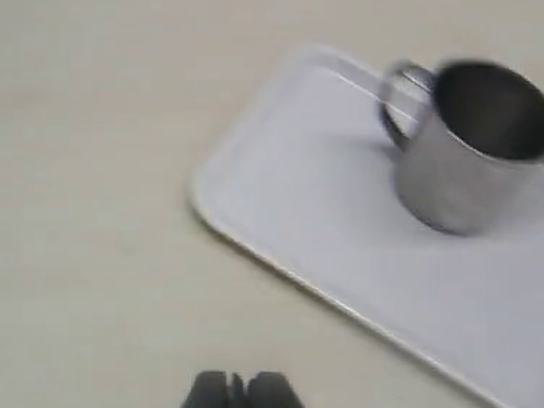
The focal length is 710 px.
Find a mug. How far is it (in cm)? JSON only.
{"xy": [488, 129], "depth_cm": 47.6}
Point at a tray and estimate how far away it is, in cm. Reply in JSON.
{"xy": [501, 307], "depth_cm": 47.4}
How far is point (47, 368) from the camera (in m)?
0.409
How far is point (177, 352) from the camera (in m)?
0.426
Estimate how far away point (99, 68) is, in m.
0.544
